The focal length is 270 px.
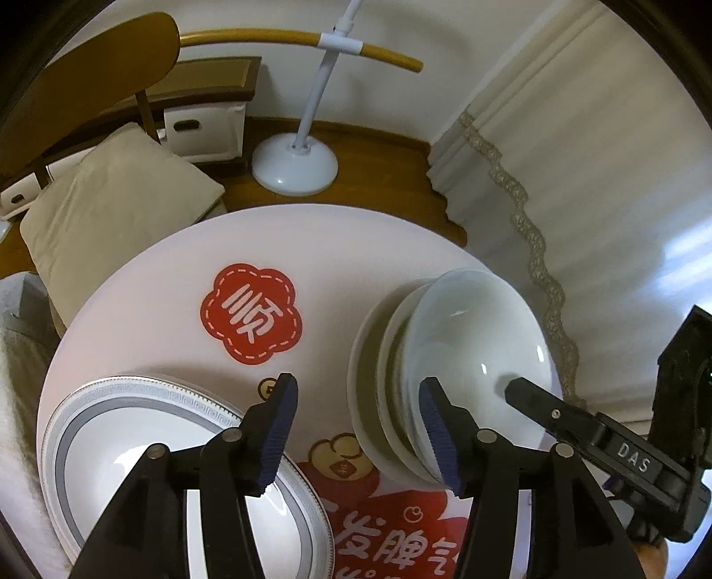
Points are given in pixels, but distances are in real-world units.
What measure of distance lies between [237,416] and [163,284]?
11.8 centimetres

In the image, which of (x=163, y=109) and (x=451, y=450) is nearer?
(x=451, y=450)

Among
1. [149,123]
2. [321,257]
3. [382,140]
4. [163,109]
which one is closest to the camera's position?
[321,257]

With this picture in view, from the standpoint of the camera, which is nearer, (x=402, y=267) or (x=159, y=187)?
(x=402, y=267)

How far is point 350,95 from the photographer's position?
106.9 centimetres

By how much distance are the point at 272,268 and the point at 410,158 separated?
1.510 metres

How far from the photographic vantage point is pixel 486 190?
104.5 centimetres

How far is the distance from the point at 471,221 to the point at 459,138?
0.418 m

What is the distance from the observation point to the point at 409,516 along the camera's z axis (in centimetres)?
18.6

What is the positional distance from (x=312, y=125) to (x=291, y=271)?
4.457 feet

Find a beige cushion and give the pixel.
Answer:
[116,209]

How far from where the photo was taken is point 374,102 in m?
1.131

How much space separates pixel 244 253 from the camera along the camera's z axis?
0.205 meters

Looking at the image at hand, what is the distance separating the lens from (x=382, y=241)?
0.250m

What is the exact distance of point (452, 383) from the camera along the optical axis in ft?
0.658

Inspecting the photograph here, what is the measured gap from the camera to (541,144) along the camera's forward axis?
2.368ft

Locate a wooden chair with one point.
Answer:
(103, 76)

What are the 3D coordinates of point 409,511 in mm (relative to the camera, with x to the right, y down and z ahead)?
(49, 174, 188)

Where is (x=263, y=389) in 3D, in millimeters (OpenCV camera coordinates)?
(-63, 57, 184)

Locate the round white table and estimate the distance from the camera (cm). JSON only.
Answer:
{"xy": [347, 250], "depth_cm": 23.6}

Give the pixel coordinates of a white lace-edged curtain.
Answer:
(579, 178)
